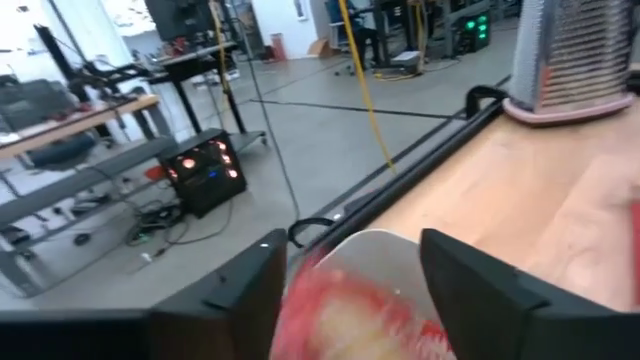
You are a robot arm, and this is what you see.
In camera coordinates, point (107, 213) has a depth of 101.7 in.
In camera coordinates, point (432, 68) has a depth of 163.1 in.
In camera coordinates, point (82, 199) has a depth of 89.1 in.
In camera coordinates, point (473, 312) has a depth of 3.0 in.
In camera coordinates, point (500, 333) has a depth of 2.6 in.
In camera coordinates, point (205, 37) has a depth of 101.6 in.
